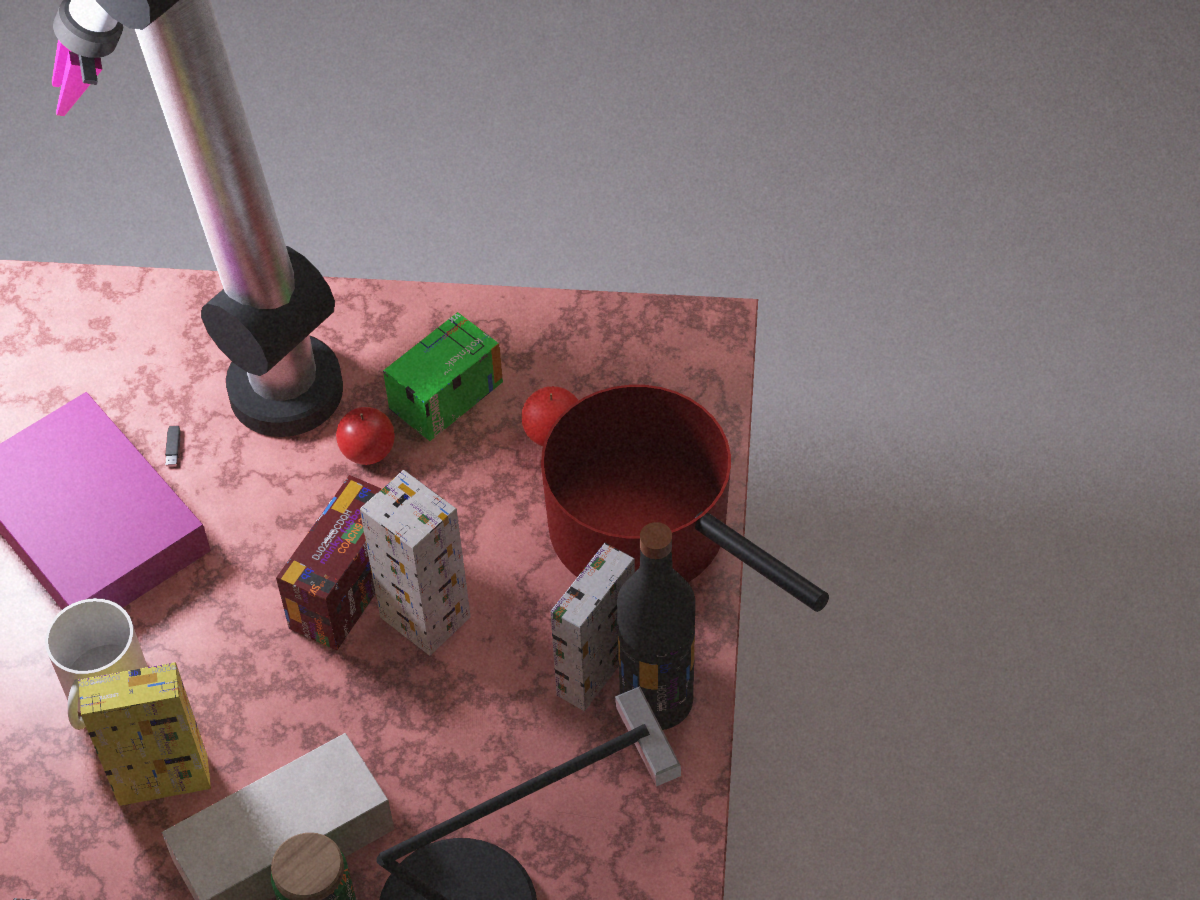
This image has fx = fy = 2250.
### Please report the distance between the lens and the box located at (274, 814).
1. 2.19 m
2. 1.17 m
1. 2.19 m

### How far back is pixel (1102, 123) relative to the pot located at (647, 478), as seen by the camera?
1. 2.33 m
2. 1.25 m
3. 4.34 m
2. 1.25 m

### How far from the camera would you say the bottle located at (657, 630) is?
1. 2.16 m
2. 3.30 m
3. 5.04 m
1. 2.16 m

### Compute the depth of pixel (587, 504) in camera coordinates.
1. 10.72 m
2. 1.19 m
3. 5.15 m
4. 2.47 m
4. 2.47 m

